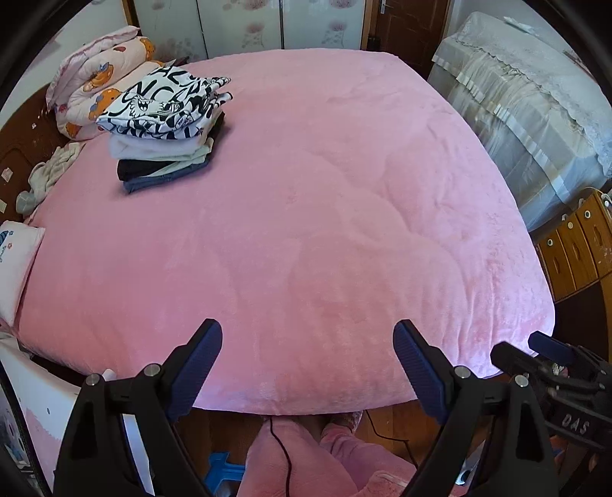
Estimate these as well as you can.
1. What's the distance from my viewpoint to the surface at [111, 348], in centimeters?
The depth is 32.7 cm.
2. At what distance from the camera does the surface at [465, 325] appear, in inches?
It's roughly 13.6 in from the lens.
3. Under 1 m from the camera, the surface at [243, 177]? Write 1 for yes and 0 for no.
1
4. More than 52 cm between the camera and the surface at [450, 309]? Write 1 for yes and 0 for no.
0
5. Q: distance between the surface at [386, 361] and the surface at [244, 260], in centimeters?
Roughly 29.6 cm in a straight line.
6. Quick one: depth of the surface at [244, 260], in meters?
Maybe 0.415 m.
